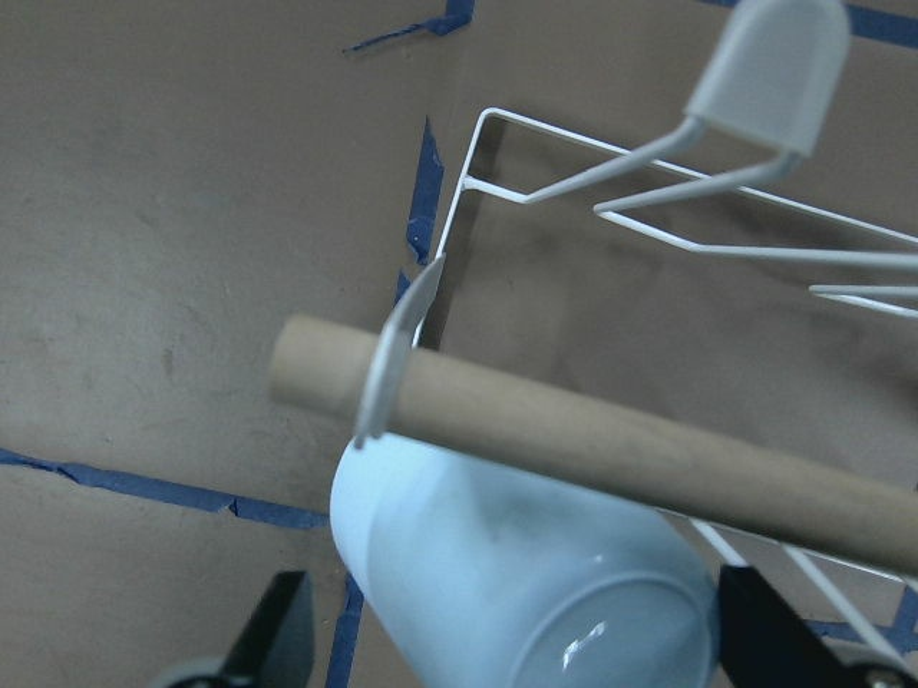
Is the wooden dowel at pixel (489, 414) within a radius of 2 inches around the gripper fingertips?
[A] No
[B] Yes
[A] No

